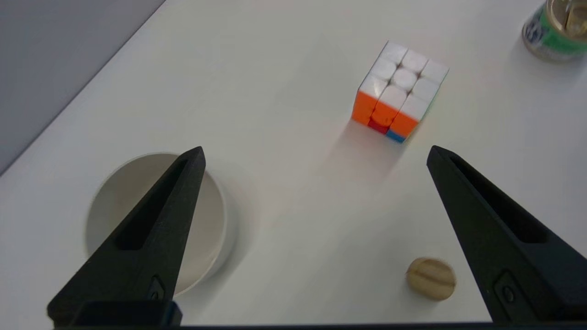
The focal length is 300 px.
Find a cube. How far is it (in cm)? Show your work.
Position in the image: (400, 85)
Opposite edges: (377, 131), (417, 52)
Apparent size = √((417 − 377)² + (131 − 52)²) = 89 px
Physical size ≈ 7.4 cm
Depth = focal length × physical size / apparent size = 300 × 7.4 / 89 = 24.9 cm
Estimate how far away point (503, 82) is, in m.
0.290
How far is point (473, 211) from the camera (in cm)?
9.0
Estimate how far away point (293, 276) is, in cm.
26.4
